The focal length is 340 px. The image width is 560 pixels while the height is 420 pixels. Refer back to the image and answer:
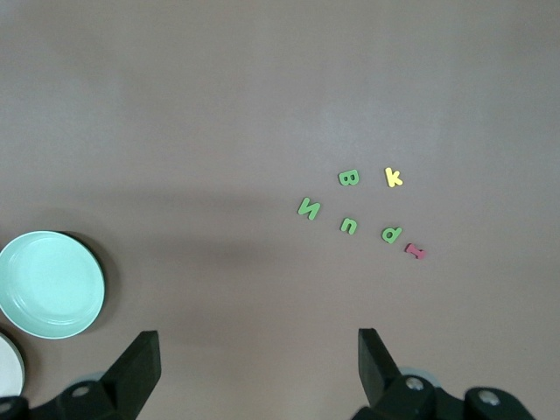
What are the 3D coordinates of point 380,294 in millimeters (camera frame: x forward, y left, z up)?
(603, -175, -148)

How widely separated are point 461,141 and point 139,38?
564 mm

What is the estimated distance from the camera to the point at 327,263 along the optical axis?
0.599 meters

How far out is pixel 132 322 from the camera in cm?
62.6

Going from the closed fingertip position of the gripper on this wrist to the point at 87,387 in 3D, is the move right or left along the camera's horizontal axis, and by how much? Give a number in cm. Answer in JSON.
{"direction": "left", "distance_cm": 4.9}

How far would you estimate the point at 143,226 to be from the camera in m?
0.602

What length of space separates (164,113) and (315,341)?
485mm

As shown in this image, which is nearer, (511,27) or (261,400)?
(511,27)

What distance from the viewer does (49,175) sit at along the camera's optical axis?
1.953 ft

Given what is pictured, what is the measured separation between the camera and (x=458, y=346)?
61.1 cm

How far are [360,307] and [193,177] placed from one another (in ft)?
1.232

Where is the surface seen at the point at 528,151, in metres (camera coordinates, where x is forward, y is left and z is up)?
(0.561, -0.414, 0.100)

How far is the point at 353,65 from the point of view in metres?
0.553

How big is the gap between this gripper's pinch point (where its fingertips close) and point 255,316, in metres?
0.473

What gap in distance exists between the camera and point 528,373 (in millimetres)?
613

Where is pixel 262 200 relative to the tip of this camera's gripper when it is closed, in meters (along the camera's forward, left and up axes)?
(0.424, 0.023, 0.078)

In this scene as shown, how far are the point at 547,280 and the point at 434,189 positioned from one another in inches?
10.27

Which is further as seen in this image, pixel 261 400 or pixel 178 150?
pixel 261 400

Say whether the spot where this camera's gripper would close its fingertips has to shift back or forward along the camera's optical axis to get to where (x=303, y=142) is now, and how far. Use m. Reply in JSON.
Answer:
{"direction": "forward", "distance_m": 0.409}

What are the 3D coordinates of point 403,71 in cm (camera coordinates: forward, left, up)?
(55.2, -20.0, 23.0)

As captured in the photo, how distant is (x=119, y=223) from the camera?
603mm

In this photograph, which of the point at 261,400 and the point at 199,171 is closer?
the point at 199,171

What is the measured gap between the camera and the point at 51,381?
2.128 feet

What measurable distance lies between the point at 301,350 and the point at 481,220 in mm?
393

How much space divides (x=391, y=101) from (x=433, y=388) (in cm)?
53.3
